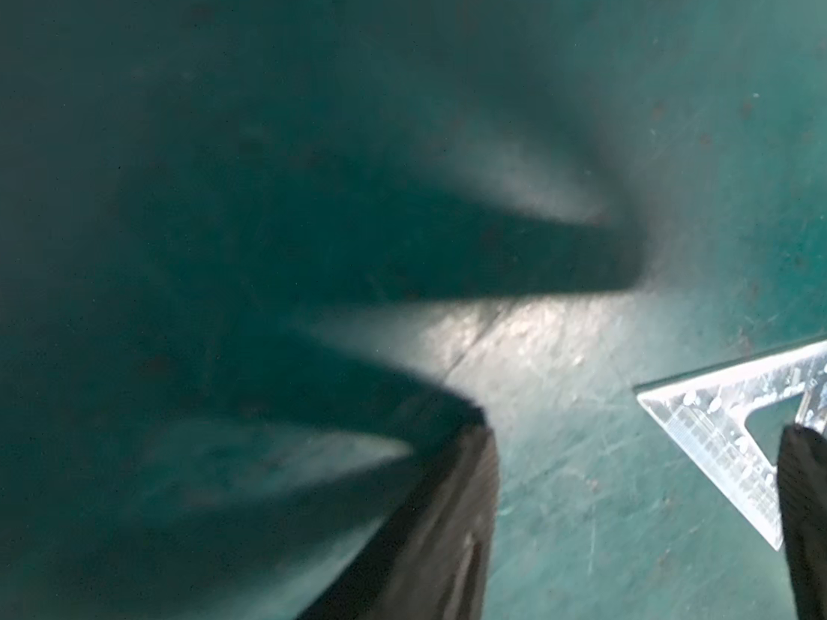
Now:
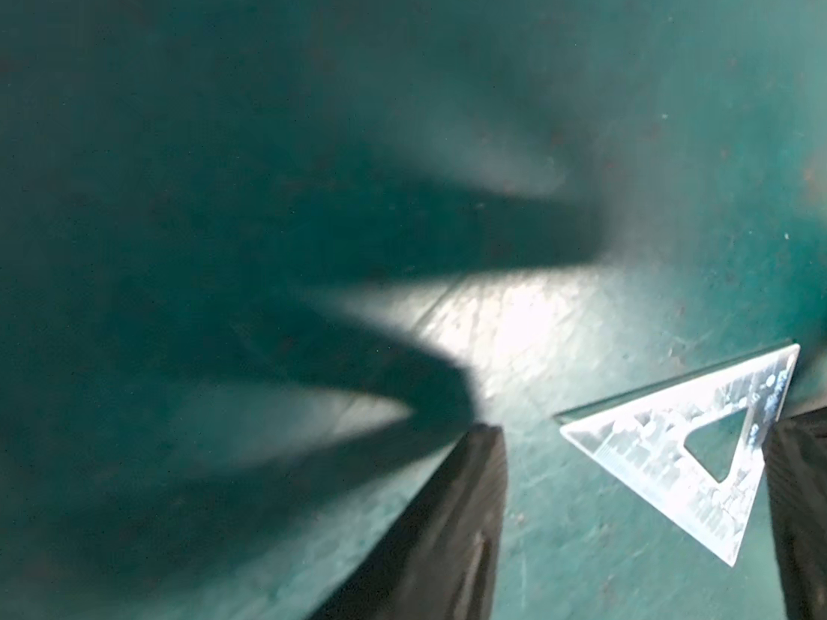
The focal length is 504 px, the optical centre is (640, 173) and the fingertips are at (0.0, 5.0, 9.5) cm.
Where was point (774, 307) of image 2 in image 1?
out of view
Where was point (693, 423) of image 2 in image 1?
[754, 404]
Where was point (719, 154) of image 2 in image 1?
[801, 136]
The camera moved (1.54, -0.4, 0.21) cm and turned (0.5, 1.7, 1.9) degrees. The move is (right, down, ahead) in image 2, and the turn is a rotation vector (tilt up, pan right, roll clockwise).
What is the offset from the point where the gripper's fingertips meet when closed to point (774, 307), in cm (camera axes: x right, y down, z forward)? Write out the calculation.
Match in image 1: out of view, so can't triangulate
Depth ≈ 15.1 cm
Right of the camera ≈ 4.0 cm
Down from the camera ≈ 3.7 cm
Offset = (right, down, depth) - fingertips = (4.0, 3.7, 15.1) - (0.0, 5.0, 9.5) = (4.0, -1.3, 5.6) cm
Between the fingers? no
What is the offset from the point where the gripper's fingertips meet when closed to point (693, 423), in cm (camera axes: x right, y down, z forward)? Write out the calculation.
Match in image 1: (754, 404)
Lens distortion: small
Without the rotation = (754, 404) rotated by (-0.5, -1.7, -1.9) degrees = (746, 404)
Disparity in x = 746 - 693 = 53 px
Pixels from centre = 746 - 640 = 106 px
Depth = (focal length * move right - pixels from centre * move ahead) / disparity = (504 * 1.54 - 106 * 0.21) / 53 = (776.16 - 22.26) / 53 = 753.9 / 53 = 14.2 cm
Right of the camera ≈ 1.5 cm
Down from the camera ≈ 6.6 cm
Offset = (right, down, depth) - fingertips = (1.5, 6.6, 14.2) - (0.0, 5.0, 9.5) = (1.5, 1.6, 4.7) cm
Between the fingers? no
